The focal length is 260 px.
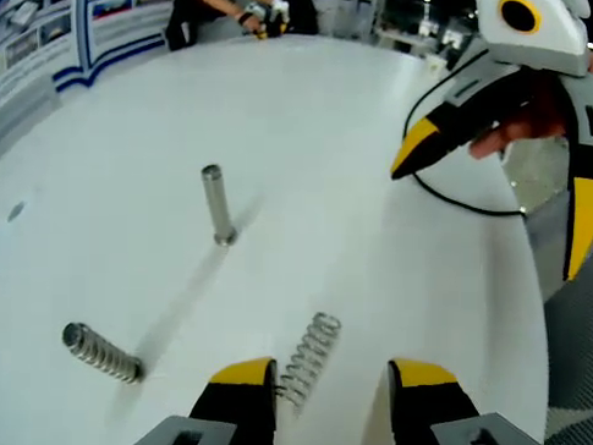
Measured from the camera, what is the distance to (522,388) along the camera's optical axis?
9.4cm

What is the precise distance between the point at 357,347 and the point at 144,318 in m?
0.127

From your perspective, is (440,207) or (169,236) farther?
(440,207)

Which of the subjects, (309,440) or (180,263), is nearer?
(309,440)

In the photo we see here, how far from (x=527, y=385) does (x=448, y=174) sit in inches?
9.11

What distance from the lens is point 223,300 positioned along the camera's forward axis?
0.144 meters

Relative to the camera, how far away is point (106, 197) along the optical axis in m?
0.206

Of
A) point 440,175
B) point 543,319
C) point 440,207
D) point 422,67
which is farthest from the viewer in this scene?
point 422,67

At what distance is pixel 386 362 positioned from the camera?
0.393 feet

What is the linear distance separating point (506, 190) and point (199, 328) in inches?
14.01

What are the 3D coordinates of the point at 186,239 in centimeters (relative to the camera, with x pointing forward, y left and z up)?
(17.5, 8.0, -1.1)

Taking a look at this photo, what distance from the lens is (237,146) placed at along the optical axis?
263mm

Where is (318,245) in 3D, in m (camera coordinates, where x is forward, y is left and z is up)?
(0.176, -0.015, -0.015)

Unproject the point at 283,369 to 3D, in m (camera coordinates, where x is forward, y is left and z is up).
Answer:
(0.118, 0.009, -0.075)

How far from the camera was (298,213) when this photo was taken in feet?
0.646

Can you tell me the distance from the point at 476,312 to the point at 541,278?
119mm

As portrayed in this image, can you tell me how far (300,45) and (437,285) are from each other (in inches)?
41.22

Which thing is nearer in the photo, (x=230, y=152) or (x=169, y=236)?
(x=169, y=236)

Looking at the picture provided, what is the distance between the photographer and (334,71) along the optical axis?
54.2cm

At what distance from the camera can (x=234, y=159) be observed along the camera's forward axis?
245 millimetres

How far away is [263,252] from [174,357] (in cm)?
8.8

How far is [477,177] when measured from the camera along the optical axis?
0.258m

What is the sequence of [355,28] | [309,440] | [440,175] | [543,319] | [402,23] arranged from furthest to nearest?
[402,23] > [355,28] > [440,175] > [543,319] > [309,440]
